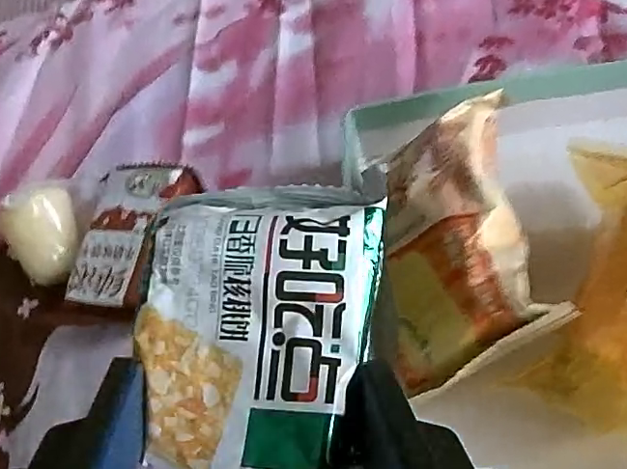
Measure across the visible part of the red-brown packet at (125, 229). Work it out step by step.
Real size ≈ 6.6 cm
Endpoints: (83, 304), (163, 163)
Size in the image = √((163 - 83)² + (304 - 163)²) = 162 px
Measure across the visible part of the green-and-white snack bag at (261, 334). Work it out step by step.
Real size ≈ 4.8 cm
Endpoints: (136, 319), (367, 347)
Size in the image = √((367 - 136)² + (347 - 319)²) = 233 px
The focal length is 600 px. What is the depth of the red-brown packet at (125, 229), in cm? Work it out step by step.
Distance = focal length × real size / size in the image = 600 × 6.6 / 162 = 24.4 cm
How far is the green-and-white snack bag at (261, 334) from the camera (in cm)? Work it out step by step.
Distance = focal length × real size / size in the image = 600 × 4.8 / 233 = 12.4 cm
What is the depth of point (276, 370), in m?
0.112
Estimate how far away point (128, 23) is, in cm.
34.3
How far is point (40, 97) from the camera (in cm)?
33.2
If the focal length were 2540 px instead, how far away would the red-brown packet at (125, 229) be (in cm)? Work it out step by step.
Distance = focal length × real size / size in the image = 2540 × 6.6 / 162 = 103.5 cm
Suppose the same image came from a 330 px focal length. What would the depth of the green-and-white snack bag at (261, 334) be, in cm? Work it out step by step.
Distance = focal length × real size / size in the image = 330 × 4.8 / 233 = 6.8 cm
